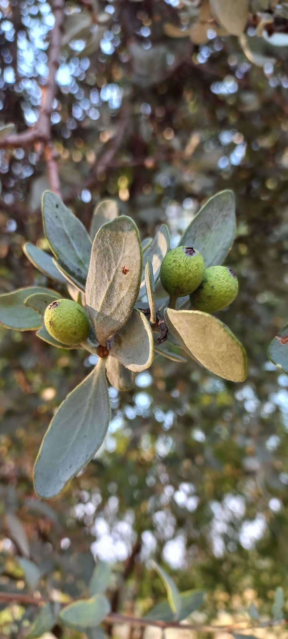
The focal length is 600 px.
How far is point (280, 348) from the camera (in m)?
0.206
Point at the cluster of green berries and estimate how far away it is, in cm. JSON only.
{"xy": [198, 280], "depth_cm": 20.4}
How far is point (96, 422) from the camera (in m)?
0.218
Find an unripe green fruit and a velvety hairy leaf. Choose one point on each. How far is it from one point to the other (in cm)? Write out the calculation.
Unripe green fruit: at (182, 271), depth ~ 20.0 cm
Velvety hairy leaf: at (73, 434), depth ~ 21.7 cm
Offset across the image ~ 6.9 cm
Depth offset = 21.7 - 20.0 = 1.7 cm
Straight-line distance = sqrt(offset across the image**2 + depth offset**2) = sqrt(6.9**2 + 1.7**2) = 7.1 cm
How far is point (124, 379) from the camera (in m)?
0.233
